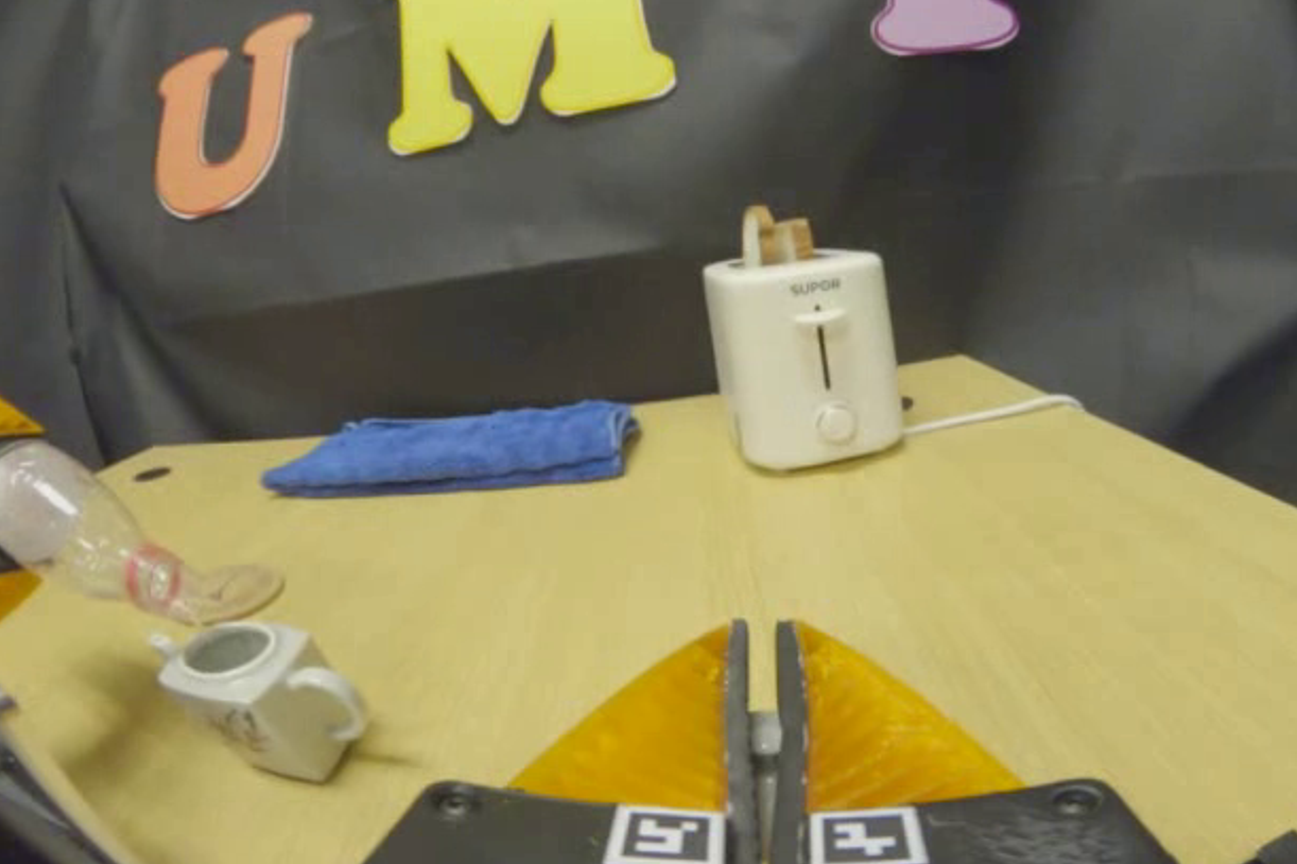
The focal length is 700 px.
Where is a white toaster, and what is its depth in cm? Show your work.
Location: (794, 313)
Edges: (717, 367), (892, 344)
Apparent span = sqrt((892 - 717)**2 + (367 - 344)**2) = 177 px
Actual span ~ 13.1 cm
Depth = focal length * actual span / apparent span = 700 * 13.1 / 177 = 51.8 cm
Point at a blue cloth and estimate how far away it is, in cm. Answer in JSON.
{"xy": [550, 444], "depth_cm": 57.0}
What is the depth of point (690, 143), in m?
0.712
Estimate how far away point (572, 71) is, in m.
0.710
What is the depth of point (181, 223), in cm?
77.5
